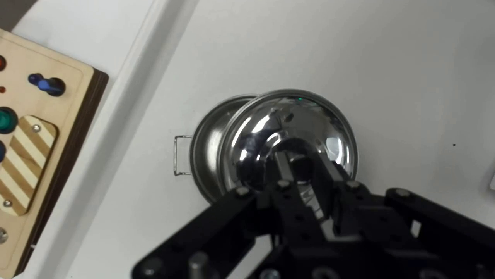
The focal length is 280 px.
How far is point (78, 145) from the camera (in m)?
0.266
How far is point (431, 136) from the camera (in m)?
0.265
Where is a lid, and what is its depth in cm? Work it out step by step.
Position in the image: (289, 121)
Opposite edges: (220, 146), (351, 129)
Apparent size = √((351 - 220)² + (146 - 129)²) = 132 px
True size ≈ 8.9 cm
Depth = focal length · true size / apparent size = 280 · 8.9 / 132 = 18.9 cm
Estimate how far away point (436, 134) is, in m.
0.264
